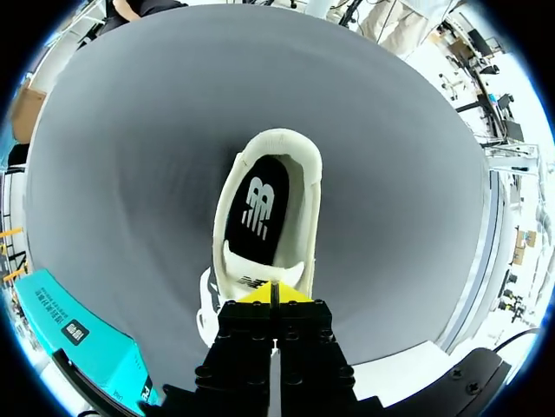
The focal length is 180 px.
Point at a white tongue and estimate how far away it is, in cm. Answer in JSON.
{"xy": [239, 267], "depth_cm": 11.7}
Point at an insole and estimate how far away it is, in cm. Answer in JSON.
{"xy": [258, 204], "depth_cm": 17.1}
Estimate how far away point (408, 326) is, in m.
0.275
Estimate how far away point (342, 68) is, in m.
0.209
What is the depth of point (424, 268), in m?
0.263
